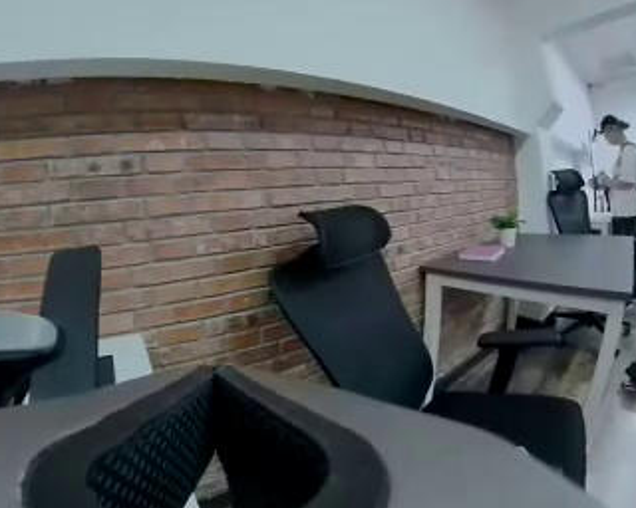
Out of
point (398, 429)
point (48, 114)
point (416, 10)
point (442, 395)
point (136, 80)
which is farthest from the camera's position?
point (416, 10)

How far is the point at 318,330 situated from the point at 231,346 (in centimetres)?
29.7

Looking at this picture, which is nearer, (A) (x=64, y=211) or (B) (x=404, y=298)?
(A) (x=64, y=211)

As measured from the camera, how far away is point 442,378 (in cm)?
170.7

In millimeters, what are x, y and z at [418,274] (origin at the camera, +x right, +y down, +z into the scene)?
(451, 95, 1408)

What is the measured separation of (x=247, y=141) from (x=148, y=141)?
29.4cm

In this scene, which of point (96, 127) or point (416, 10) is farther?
point (416, 10)

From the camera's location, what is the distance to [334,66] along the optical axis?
842 millimetres

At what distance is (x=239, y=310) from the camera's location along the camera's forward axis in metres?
0.87

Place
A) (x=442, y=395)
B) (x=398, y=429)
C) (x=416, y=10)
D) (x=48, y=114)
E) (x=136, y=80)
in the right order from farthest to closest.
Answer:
(x=416, y=10) → (x=442, y=395) → (x=136, y=80) → (x=48, y=114) → (x=398, y=429)

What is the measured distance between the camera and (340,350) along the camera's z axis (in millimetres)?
762

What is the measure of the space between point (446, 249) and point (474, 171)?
0.52 meters

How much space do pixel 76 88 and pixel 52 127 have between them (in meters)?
0.12

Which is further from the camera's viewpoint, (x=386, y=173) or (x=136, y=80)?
(x=386, y=173)

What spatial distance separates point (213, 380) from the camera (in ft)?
0.32

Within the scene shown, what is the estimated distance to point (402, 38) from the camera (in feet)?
3.44

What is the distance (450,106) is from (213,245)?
3.842 ft

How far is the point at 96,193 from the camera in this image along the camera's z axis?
58.6 cm

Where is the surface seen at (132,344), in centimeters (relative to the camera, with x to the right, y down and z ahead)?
(-43.5, 23.6, 62.8)

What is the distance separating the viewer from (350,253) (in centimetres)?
83.1

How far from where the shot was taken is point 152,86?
2.089ft

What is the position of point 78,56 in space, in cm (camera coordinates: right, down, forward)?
(-47.8, -42.5, 41.5)

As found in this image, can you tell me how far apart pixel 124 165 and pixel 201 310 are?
45.3 centimetres
